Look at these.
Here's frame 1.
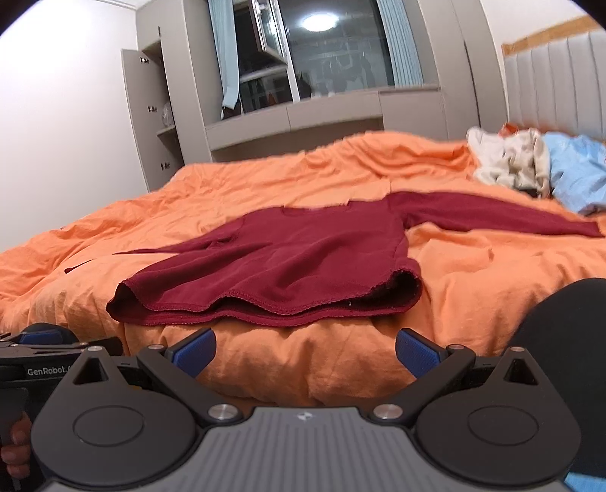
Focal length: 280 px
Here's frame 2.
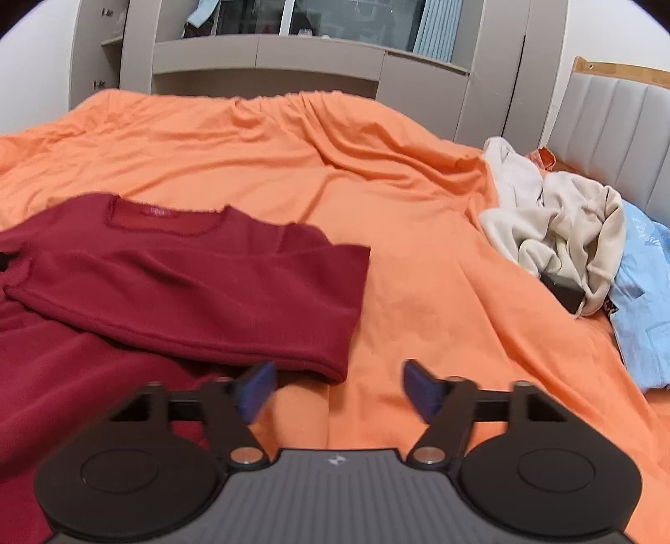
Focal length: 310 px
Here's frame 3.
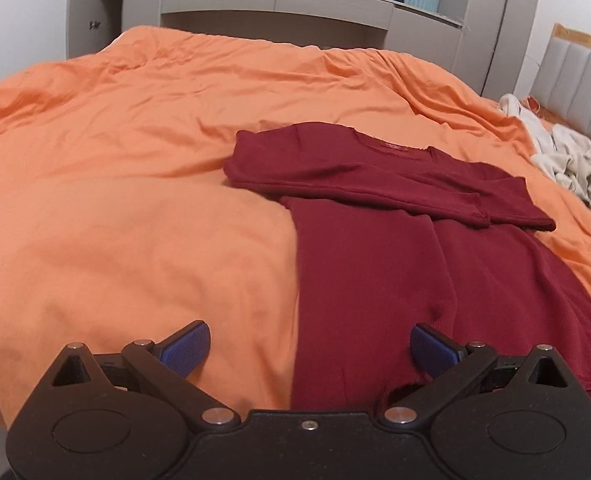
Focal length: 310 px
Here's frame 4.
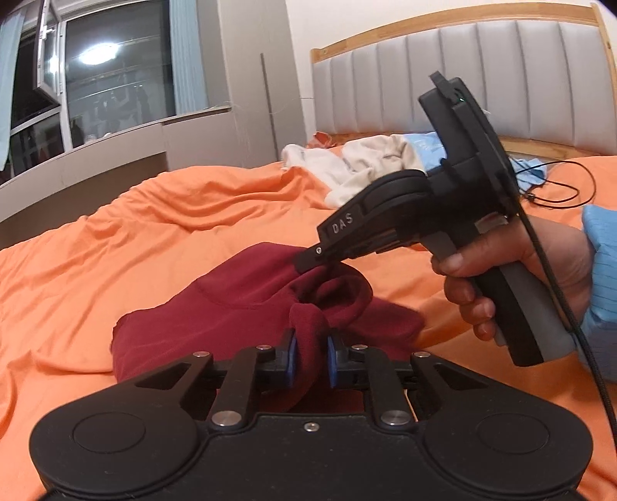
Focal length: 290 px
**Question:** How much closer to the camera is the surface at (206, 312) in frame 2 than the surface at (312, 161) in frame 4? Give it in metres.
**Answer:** 0.70 meters

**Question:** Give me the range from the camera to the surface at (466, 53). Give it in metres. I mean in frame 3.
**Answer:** 1.53 meters

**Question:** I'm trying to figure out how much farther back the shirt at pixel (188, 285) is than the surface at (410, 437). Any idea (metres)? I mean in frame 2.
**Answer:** 0.05 meters

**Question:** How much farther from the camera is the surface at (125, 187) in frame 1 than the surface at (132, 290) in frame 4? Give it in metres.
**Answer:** 1.41 meters

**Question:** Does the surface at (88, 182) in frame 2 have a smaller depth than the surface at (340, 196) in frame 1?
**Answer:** Yes

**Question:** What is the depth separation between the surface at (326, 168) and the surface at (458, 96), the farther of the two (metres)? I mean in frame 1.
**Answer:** 0.46 meters

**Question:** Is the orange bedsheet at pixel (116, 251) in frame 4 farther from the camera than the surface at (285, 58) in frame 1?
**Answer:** No

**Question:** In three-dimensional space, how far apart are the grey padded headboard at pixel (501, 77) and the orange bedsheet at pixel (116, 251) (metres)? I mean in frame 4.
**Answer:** 1.28 meters

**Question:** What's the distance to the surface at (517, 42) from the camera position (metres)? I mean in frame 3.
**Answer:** 1.39 meters

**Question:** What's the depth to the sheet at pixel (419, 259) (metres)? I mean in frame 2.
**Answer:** 0.30 meters

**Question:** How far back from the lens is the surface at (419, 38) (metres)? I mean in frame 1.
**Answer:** 1.60 meters

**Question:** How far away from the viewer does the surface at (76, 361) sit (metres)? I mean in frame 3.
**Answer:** 0.08 meters

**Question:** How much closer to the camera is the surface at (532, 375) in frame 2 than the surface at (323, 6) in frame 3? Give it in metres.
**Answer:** 1.19 meters

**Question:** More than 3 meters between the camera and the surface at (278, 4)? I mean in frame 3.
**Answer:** No

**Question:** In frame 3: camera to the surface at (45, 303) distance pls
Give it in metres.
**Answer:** 0.13 meters

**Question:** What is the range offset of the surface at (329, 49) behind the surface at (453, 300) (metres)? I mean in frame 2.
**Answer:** 1.00 meters

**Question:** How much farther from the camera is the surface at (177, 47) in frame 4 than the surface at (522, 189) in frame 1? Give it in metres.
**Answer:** 1.04 meters

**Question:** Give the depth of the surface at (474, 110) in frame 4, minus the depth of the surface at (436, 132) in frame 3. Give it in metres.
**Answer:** -0.56 meters

